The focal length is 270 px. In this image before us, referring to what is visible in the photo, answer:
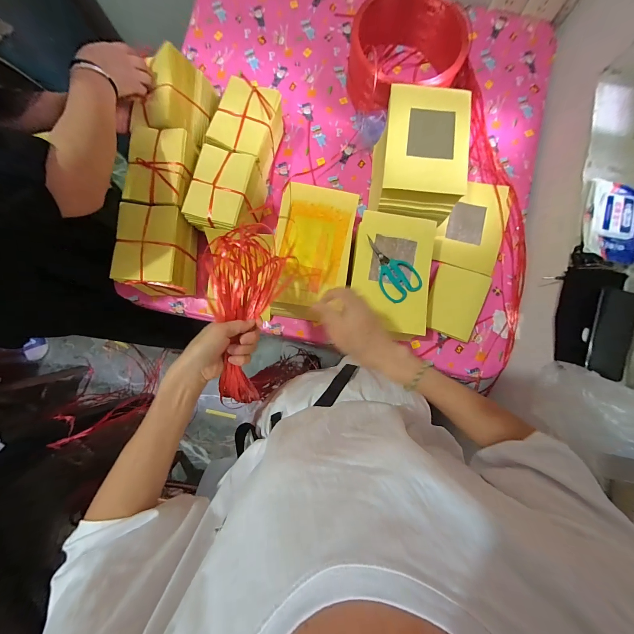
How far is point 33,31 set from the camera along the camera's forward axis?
813 mm

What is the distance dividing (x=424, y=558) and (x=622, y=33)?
1011 mm

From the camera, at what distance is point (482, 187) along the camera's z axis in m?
0.697

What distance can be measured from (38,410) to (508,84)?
2.078m

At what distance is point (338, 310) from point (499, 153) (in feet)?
2.296

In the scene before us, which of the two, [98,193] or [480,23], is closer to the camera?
[98,193]

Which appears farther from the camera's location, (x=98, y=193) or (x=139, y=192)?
(x=139, y=192)

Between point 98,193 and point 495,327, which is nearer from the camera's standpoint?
point 98,193

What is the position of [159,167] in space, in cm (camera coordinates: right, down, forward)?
(-32.6, -30.9, 56.9)

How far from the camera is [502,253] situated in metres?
0.684

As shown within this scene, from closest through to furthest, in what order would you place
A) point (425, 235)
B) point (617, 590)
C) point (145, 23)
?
point (617, 590) → point (425, 235) → point (145, 23)

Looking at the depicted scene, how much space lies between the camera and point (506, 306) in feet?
2.176

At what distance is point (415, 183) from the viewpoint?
1.776 feet

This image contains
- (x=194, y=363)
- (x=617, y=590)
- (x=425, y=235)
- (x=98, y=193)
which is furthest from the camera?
(x=425, y=235)

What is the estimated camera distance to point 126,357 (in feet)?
4.552

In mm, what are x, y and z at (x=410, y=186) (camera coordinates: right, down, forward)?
(184, -257, 542)

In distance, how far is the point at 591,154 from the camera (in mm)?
577

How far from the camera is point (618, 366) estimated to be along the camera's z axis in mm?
518

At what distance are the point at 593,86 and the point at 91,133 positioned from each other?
39.70 inches

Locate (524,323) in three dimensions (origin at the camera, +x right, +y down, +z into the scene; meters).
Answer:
(0.478, 0.015, 0.635)

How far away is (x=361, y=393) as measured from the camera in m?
0.472

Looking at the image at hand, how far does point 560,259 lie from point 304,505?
2.255 feet

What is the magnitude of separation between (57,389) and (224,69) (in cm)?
150.5
